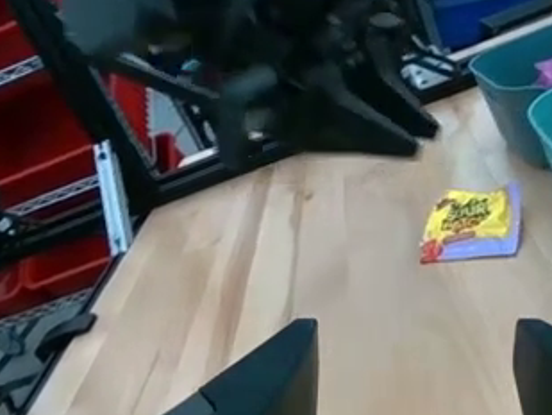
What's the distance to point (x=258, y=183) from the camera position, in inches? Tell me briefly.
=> That's 29.0 inches.
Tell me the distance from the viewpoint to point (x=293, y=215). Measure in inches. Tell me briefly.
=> That's 23.5 inches.
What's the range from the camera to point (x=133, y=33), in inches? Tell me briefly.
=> About 12.7 inches from the camera.
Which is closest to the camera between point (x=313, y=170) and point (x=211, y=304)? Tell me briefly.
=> point (x=211, y=304)
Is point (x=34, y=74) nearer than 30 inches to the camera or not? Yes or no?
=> no
